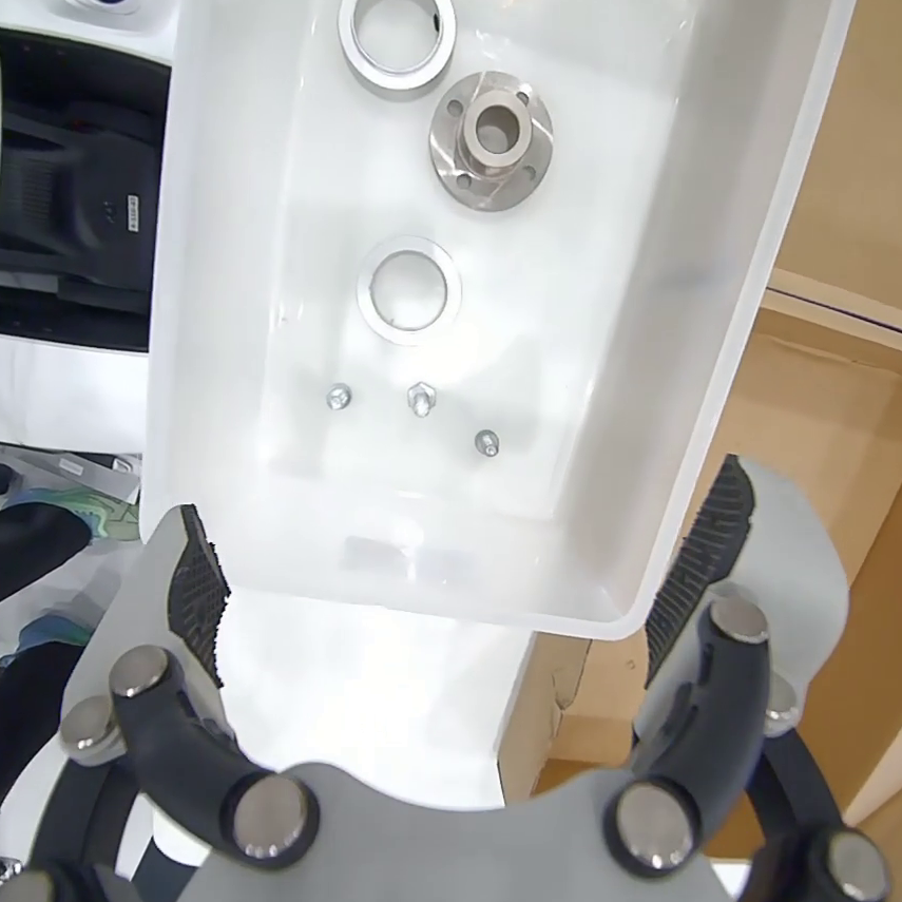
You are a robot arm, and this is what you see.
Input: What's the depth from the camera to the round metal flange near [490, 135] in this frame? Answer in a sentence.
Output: Relative to the camera, the round metal flange near [490, 135] sits at a depth of 21.7cm.
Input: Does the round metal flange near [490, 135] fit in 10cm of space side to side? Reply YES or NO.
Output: YES
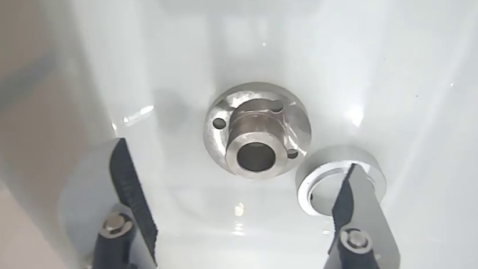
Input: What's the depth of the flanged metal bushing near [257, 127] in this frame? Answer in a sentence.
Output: Relative to the camera, the flanged metal bushing near [257, 127] sits at a depth of 12.8cm.
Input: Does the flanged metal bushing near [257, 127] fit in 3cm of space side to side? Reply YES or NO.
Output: NO
